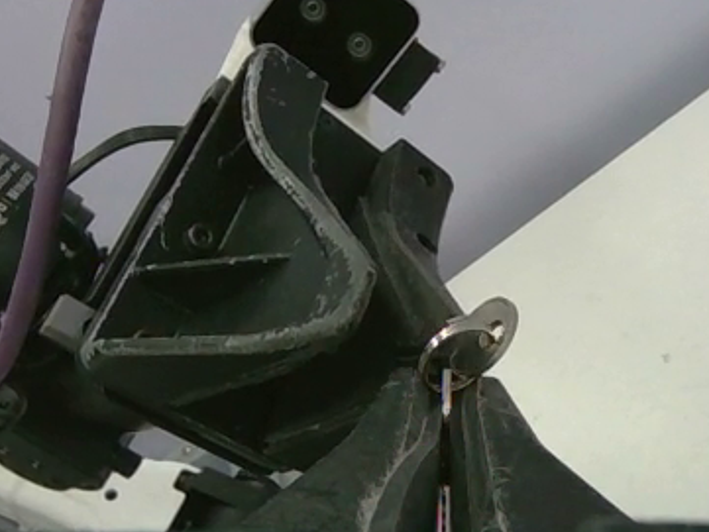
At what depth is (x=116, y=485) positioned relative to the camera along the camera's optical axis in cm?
48.7

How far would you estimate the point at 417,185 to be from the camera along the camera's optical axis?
243mm

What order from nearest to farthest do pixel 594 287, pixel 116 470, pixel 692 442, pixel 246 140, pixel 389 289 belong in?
1. pixel 389 289
2. pixel 246 140
3. pixel 116 470
4. pixel 692 442
5. pixel 594 287

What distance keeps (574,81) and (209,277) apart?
2.043 ft

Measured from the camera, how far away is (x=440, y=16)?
700 mm

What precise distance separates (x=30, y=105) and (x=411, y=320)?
0.573 m

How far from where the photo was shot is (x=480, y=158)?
0.766 meters

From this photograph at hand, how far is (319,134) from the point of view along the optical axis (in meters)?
0.234

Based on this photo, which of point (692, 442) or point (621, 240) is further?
point (621, 240)

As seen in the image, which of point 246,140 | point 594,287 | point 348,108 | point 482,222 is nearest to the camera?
point 246,140

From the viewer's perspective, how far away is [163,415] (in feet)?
0.680

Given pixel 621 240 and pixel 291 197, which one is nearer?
pixel 291 197

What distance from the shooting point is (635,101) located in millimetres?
773

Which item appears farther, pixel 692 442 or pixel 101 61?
pixel 101 61

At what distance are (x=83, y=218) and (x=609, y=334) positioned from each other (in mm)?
420

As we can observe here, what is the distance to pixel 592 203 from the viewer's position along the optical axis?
71.9cm

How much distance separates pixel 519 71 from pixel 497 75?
2.0 cm

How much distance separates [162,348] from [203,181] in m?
0.055

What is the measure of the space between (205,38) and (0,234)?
16.79 inches

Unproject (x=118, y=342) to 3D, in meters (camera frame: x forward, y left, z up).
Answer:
(0.193, 0.050, -0.017)

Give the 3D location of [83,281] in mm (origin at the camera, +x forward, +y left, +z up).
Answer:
(287, 86, -5)

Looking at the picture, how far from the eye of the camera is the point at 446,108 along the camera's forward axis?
2.423 ft

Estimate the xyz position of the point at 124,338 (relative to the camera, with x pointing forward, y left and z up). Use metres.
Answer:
(0.192, 0.049, -0.016)
